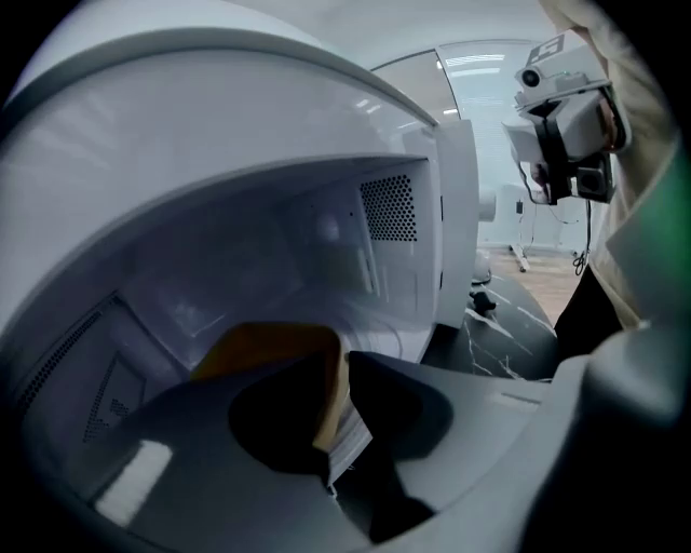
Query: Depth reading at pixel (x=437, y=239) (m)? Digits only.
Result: 0.124
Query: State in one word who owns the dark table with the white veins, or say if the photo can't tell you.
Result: Unknown
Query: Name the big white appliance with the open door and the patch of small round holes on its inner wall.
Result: It is a microwave oven.
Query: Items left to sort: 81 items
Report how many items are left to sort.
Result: There are 81 items left to sort.
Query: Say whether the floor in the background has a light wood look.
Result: Yes, it does.
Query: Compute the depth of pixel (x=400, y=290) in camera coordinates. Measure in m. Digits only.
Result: 0.167
